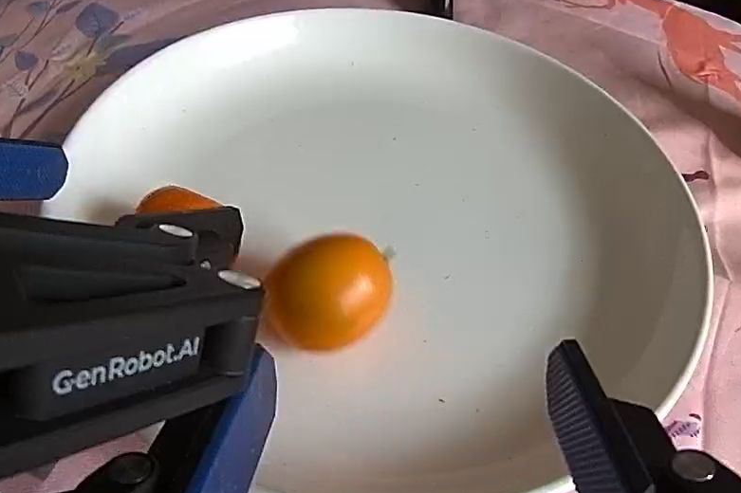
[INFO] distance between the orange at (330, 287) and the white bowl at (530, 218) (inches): 4.2
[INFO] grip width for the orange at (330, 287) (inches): 1.6
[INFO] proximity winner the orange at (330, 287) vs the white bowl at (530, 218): orange
